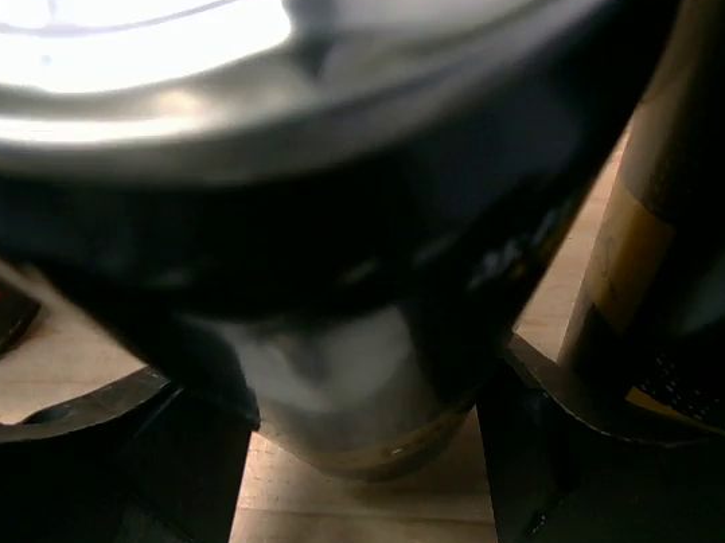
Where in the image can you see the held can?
[349, 340]

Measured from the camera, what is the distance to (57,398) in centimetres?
17.9

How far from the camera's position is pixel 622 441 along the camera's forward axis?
32mm

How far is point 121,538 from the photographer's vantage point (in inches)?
1.21

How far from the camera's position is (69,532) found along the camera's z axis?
3.1 cm

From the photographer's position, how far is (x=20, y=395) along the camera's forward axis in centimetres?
18.2

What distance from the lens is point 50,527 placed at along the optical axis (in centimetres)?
3.1

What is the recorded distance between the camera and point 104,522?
3.1cm
